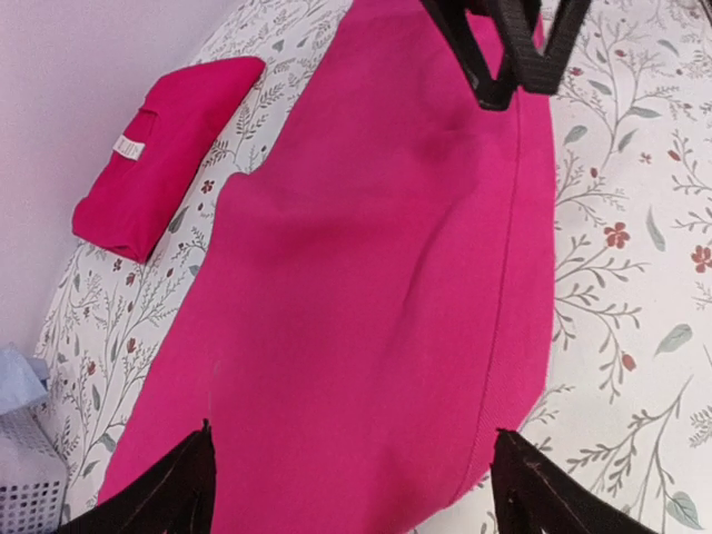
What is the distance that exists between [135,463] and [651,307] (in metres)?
0.367

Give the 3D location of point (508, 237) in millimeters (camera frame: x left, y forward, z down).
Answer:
(-85, 195, -13)

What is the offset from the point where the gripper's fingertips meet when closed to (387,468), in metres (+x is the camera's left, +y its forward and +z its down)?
(-0.018, 0.085, 0.057)

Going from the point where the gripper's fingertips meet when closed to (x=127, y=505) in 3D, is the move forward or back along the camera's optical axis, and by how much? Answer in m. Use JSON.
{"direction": "back", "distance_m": 0.039}

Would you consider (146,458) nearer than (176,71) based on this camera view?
Yes

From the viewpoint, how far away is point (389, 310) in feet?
0.736

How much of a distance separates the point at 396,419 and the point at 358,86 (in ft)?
0.900

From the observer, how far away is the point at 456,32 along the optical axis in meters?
0.156

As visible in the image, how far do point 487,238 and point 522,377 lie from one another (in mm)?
77

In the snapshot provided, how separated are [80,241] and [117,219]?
136mm

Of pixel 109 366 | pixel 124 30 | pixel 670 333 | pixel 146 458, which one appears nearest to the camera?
pixel 670 333

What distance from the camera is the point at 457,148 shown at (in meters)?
0.246

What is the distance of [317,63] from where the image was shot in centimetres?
37.3

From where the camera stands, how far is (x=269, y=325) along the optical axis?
25.1 centimetres

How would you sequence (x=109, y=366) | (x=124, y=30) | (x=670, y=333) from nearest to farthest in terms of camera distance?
(x=670, y=333), (x=109, y=366), (x=124, y=30)

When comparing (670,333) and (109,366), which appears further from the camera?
(109,366)

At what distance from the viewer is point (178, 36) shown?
1.655ft

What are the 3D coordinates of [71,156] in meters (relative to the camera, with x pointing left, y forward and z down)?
(0.390, 0.413, -0.146)

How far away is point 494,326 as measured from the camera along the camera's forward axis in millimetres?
180

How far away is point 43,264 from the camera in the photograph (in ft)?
1.329

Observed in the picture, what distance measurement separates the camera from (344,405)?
20.9 centimetres

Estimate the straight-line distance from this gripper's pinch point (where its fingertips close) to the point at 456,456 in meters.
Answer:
0.094

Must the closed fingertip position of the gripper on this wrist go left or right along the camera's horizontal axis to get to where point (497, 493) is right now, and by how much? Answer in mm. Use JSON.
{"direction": "right", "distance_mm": 39}

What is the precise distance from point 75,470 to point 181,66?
594 mm

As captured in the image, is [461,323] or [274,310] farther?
[274,310]

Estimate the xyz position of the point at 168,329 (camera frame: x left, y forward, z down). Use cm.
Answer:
(15.9, 29.8, 5.9)

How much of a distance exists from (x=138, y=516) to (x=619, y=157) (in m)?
0.301
